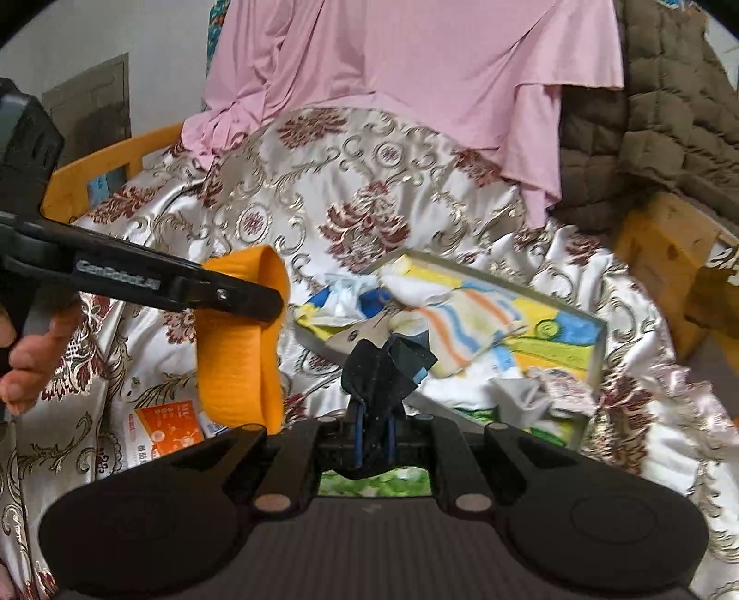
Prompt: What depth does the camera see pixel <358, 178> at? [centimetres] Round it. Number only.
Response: 61

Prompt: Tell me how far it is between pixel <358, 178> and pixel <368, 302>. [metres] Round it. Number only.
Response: 0.31

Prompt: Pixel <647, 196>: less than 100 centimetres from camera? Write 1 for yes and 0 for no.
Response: 1

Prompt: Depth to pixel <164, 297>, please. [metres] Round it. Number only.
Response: 0.12

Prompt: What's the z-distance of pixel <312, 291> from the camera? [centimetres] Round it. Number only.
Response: 51

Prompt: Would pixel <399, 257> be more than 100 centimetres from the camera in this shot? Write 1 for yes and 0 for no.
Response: 0

